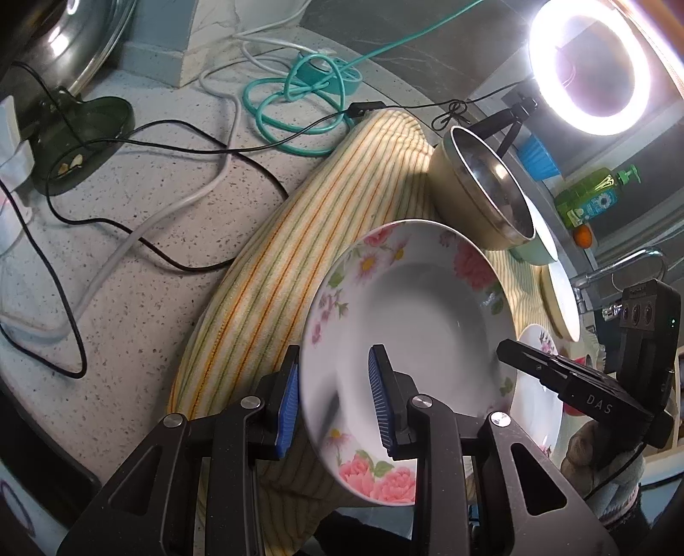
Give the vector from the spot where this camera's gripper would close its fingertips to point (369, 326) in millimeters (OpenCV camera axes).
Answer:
(19, -10, 22)

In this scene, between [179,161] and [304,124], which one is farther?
[304,124]

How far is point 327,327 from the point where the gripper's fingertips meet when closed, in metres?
0.015

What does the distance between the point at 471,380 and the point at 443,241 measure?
10.9 cm

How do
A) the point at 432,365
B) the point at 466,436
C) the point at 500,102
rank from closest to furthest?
the point at 466,436 < the point at 432,365 < the point at 500,102

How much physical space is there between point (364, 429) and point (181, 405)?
10.0cm

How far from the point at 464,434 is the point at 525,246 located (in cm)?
32.3

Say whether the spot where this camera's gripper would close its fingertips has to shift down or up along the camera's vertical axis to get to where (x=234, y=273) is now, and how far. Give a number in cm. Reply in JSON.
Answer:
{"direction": "up", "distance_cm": 4.2}

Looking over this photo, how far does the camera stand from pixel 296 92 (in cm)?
27.2

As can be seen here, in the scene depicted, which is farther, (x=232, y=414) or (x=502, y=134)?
(x=502, y=134)

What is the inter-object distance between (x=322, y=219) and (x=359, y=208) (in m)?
0.040

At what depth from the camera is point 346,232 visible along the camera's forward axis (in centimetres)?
19.8

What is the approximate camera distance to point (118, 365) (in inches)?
4.74

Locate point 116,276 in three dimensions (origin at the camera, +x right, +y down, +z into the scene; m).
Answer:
(-0.155, -0.005, 0.136)

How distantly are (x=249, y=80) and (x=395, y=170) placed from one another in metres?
0.240

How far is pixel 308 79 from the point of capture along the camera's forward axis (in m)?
0.301

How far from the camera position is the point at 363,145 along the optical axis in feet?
0.781

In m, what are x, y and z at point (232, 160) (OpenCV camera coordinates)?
(-0.096, -0.114, 0.210)

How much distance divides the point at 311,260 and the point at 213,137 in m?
0.166

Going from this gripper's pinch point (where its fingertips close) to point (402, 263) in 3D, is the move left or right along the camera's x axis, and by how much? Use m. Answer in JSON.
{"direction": "right", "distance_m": 0.041}

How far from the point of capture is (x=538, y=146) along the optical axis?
0.375 m

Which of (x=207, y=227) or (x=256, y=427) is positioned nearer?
(x=256, y=427)

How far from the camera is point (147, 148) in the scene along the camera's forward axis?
0.569ft

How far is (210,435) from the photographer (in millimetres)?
65

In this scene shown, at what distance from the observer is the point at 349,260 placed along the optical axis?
0.430 feet

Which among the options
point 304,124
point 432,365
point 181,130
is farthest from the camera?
point 304,124

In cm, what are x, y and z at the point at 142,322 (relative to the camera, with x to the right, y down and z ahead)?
(-12.8, 2.5, 13.8)
